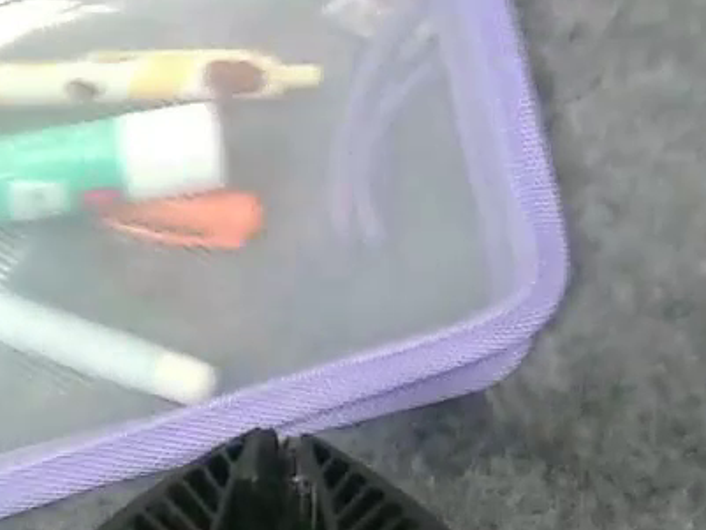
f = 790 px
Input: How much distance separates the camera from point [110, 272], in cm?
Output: 20.1 cm
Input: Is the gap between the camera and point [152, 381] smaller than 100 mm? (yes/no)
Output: No
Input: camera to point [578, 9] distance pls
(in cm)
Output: 24.3 cm
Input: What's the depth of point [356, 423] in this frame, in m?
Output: 0.194 m
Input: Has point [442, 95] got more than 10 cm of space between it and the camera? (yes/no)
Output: Yes
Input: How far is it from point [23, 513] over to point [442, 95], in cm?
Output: 15.4 cm
